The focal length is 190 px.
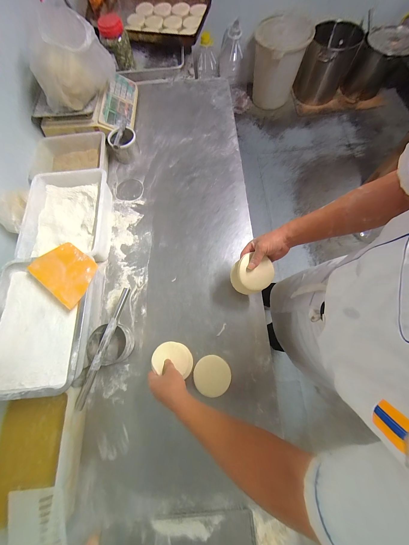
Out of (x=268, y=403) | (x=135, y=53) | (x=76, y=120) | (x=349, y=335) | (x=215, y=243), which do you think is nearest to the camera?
(x=349, y=335)

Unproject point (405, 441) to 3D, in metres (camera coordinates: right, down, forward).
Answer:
(0.161, 0.135, 0.156)

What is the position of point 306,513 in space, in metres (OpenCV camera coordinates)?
(0.123, 0.292, 0.236)

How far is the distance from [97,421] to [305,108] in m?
2.914

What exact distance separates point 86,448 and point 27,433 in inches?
7.40

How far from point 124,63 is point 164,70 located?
0.671 feet

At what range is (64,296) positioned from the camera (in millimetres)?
511

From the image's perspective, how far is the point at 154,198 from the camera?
2.459ft

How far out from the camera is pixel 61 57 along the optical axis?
2.179 feet

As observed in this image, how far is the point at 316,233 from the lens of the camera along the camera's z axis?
1.516 feet

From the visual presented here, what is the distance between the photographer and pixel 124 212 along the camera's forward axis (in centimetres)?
74.5

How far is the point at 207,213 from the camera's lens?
72.6 cm

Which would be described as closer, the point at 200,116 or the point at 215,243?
the point at 215,243

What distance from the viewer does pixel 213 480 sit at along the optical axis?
0.482 meters

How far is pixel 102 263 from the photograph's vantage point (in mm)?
678

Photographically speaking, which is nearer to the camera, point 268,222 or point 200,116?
point 200,116

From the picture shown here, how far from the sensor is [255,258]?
19.45 inches

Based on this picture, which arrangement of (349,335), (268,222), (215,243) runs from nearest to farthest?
(349,335) < (215,243) < (268,222)

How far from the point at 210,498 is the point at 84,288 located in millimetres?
604

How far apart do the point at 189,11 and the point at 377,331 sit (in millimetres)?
1684

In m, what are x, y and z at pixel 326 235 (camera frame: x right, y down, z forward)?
(0.285, -0.088, 0.457)

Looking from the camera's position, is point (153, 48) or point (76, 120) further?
point (153, 48)

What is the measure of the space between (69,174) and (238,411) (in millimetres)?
938
